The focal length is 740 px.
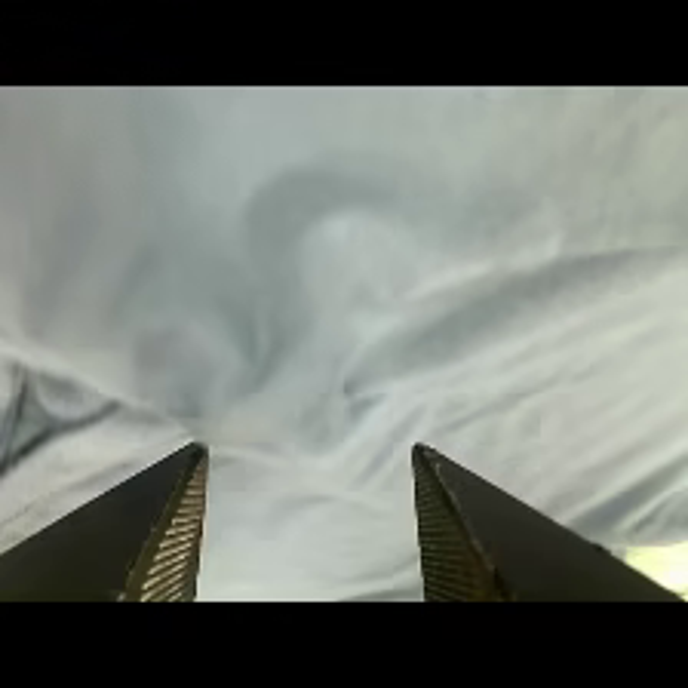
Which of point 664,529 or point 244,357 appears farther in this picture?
point 664,529

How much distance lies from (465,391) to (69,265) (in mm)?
134

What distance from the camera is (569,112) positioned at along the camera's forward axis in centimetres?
16.7

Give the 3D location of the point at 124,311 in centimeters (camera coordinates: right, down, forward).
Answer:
(-4.6, -1.0, 17.2)

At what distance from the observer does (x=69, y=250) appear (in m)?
0.154

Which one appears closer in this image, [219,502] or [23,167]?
[23,167]

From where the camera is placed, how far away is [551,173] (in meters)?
0.180

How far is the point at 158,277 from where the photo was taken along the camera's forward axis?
16.7 centimetres

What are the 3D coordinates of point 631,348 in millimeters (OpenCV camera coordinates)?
(106, -3, 251)

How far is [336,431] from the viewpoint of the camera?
0.235 metres

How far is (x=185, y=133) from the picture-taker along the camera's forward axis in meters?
0.143

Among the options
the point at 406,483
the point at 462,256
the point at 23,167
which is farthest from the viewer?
the point at 406,483

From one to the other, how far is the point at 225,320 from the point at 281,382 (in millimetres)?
32

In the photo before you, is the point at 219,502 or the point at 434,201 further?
the point at 219,502

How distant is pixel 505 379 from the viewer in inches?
9.52

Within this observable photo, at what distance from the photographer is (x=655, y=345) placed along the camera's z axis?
25.4 centimetres

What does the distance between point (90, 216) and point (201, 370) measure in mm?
57

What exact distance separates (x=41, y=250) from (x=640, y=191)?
0.150 m

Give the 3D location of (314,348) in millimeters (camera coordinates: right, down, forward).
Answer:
(-2, -2, 202)

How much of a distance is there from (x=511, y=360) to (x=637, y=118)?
8.5 centimetres

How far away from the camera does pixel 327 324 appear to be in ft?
0.643

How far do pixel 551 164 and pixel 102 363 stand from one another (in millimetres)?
120

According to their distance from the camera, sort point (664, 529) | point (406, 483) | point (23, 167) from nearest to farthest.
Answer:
point (23, 167) → point (406, 483) → point (664, 529)
